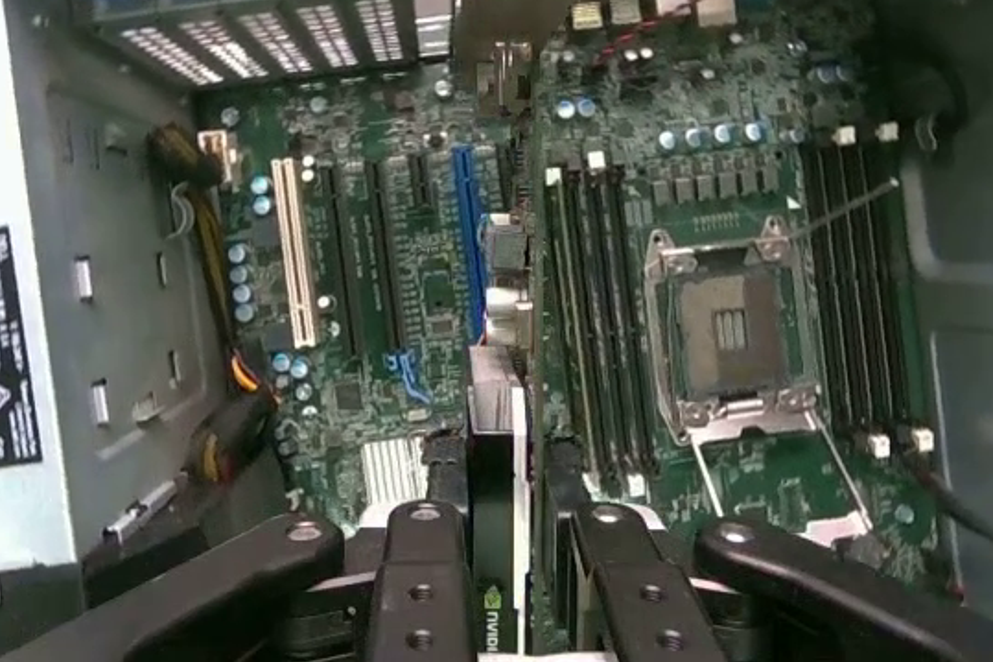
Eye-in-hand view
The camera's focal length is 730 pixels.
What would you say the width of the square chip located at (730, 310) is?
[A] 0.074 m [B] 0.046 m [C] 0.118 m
[B]
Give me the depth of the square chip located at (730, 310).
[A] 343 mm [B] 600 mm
[A]
